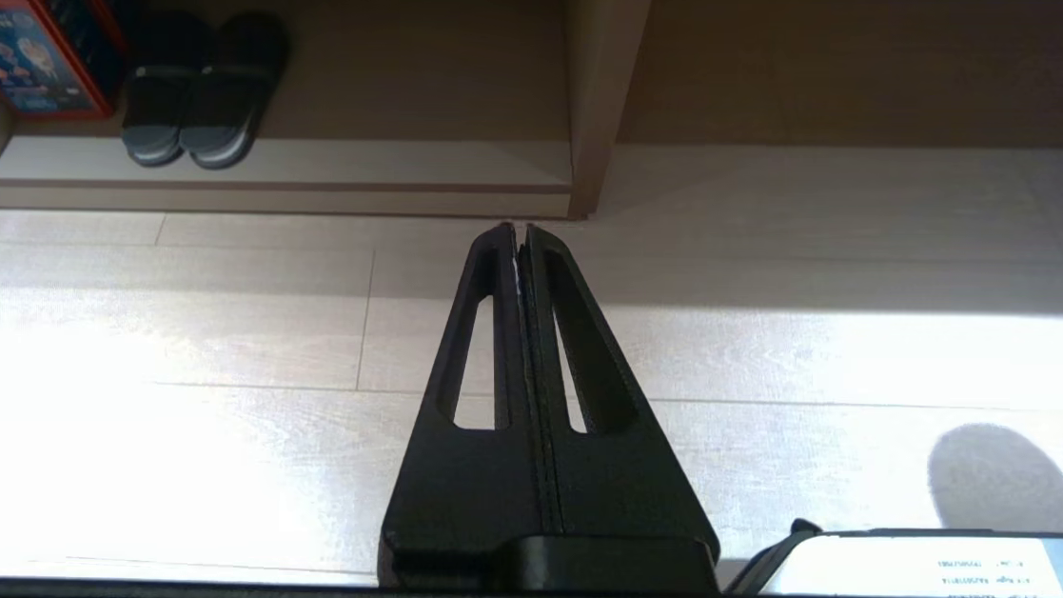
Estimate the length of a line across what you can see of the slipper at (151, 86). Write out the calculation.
Actual size ≈ 8.6 cm
Opposite edges: (129, 83), (188, 92)
Apparent size = √((188 - 129)² + (92 - 83)²) = 60 px
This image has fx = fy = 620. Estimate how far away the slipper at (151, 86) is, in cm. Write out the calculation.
Depth = focal length × actual size / apparent size = 620 × 8.6 / 60 = 88.9 cm
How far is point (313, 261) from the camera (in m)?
0.829
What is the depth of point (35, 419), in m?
0.731
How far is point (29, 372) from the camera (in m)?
0.760
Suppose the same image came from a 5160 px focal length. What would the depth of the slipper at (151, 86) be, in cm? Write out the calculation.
Depth = focal length × actual size / apparent size = 5160 × 8.6 / 60 = 739.6 cm
